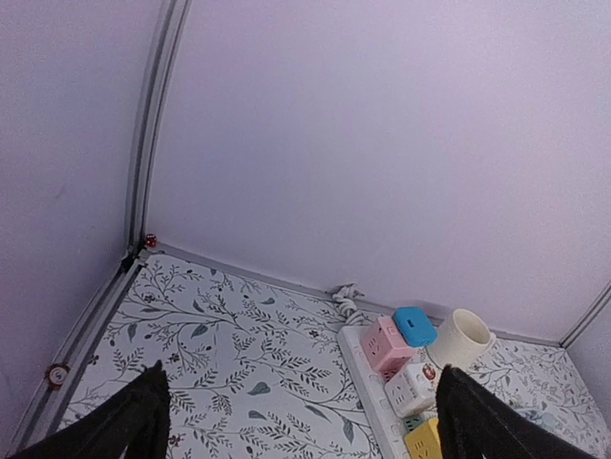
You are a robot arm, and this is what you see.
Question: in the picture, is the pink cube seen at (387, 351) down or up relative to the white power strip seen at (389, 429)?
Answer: up

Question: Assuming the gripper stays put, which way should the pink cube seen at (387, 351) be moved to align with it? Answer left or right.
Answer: left

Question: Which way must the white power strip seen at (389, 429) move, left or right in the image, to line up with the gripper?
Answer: left

